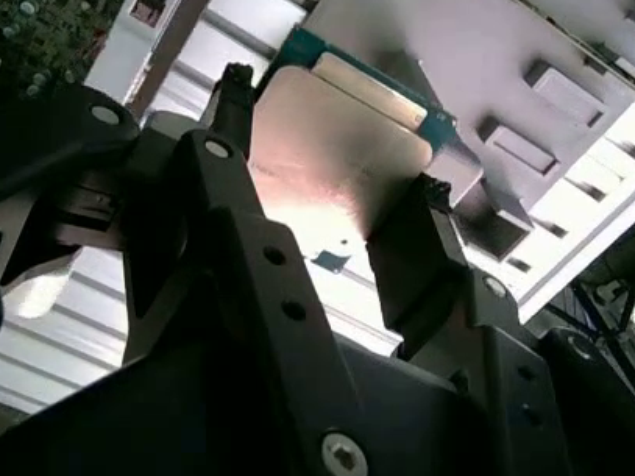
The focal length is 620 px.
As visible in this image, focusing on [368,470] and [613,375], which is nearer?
[368,470]

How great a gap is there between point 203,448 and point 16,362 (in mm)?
551

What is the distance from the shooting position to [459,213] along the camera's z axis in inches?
18.49

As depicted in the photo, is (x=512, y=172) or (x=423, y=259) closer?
(x=423, y=259)

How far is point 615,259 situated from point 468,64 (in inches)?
50.03

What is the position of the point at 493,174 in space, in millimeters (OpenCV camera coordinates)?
(126, -46, 452)

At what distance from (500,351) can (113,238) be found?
66 millimetres

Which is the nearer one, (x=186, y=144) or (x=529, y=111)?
(x=186, y=144)

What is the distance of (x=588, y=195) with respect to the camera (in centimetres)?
47.8

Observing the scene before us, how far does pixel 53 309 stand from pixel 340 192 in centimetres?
43.4

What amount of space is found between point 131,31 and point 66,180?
0.460 ft

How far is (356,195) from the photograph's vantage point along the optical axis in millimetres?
149

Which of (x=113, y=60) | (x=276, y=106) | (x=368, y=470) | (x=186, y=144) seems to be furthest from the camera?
(x=113, y=60)

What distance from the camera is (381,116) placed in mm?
137

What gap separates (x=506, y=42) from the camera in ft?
1.301

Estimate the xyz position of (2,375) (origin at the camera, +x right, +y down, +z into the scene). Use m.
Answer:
(-0.287, 0.125, 0.553)

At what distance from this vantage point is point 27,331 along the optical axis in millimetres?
524

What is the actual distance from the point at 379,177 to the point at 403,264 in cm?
2.1

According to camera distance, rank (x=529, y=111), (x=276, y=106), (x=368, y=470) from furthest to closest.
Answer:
(x=529, y=111)
(x=276, y=106)
(x=368, y=470)

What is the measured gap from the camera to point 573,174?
46.4 centimetres

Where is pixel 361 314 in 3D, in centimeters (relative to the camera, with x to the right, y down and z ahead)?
(3.6, 6.4, 53.1)

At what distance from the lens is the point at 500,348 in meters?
0.098

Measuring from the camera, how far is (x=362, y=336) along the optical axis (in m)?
0.547
